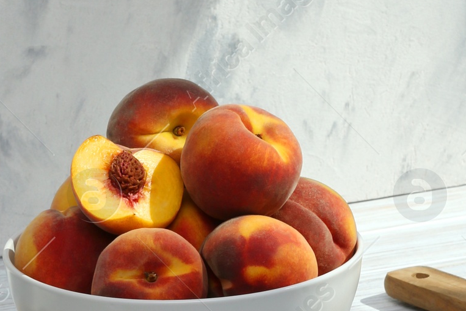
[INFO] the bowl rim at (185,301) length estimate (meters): 0.21
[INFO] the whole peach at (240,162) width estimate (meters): 0.07
